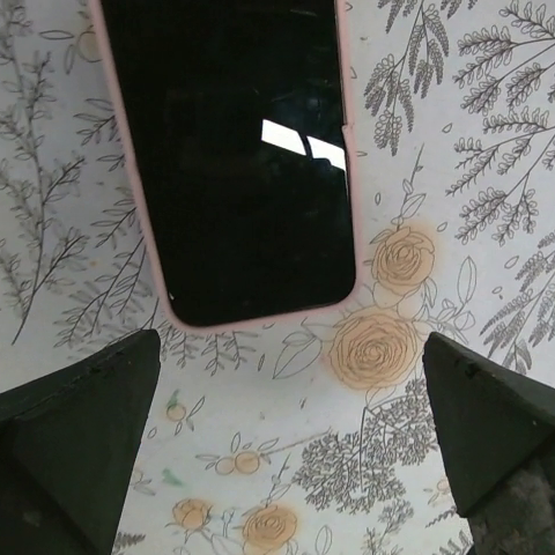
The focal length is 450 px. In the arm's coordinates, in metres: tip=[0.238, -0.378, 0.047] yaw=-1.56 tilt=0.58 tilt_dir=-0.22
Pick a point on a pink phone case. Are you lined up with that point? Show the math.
Pink phone case: at (345, 45)
Where the gripper would land: (280, 315)
Gap right in the picture ≈ 0.021 m
Gap up in the picture ≈ 0.093 m
Picture right, in the arm's axes = (cos(yaw), sin(yaw)) = (cos(-1.56), sin(-1.56)) = (0.011, -1.000)
Picture up, in the arm's axes = (-sin(yaw), cos(yaw)) = (1.000, 0.011)
Move = gap right * picture right + gap up * picture up = 0.021 * (0.011, -1.000) + 0.093 * (1.000, 0.011) = (0.093, -0.020) m
Goal = tip + move = (0.238, -0.378) + (0.093, -0.020) = (0.331, -0.398) m
Length of the move = sqrt(0.093^2 + (-0.020)^2) = 0.095 m
Lined up (within 0.02 m)? 0.095 >= 0.02, so no
